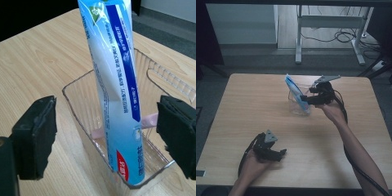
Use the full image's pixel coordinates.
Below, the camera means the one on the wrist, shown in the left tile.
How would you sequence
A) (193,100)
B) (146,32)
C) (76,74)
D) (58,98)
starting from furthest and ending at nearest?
(146,32), (76,74), (58,98), (193,100)

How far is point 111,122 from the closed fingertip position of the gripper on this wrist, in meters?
0.061

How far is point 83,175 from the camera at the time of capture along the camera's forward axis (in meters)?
0.219

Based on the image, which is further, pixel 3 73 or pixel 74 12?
pixel 74 12

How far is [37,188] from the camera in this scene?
0.213 m

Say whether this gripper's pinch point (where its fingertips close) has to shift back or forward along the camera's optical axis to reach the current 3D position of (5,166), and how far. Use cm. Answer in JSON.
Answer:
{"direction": "back", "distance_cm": 5.9}

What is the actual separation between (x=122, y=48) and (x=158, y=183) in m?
0.160

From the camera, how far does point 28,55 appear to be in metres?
0.390

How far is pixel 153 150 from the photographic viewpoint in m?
0.234

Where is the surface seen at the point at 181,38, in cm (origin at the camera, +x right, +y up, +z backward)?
(65.1, 46.2, -140.1)

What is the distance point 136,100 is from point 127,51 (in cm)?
4.5

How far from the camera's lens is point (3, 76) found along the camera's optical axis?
0.352m

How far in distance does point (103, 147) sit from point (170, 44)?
134.1 centimetres

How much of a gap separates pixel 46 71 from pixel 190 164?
32.2 cm

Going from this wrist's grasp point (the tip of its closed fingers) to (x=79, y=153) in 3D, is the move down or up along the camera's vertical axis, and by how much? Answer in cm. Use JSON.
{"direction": "down", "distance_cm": 6.7}

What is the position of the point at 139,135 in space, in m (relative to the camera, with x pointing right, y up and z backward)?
(0.038, -0.036, -0.167)

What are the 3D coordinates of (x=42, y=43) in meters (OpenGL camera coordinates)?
(-0.134, 0.130, -0.418)

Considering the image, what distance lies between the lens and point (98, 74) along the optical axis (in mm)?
167

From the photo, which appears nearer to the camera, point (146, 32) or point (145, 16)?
point (146, 32)

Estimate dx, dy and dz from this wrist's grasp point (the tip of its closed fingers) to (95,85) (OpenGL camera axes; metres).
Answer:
(-0.008, 0.022, -0.083)

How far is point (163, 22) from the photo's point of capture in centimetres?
157.0

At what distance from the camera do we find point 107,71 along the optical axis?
158 millimetres

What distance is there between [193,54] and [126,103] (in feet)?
4.357

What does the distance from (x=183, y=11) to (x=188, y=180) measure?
156.5 cm

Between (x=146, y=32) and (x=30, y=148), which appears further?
(x=146, y=32)

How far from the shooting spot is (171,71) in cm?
32.6

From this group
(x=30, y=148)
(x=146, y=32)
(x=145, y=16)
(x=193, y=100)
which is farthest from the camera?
(x=145, y=16)
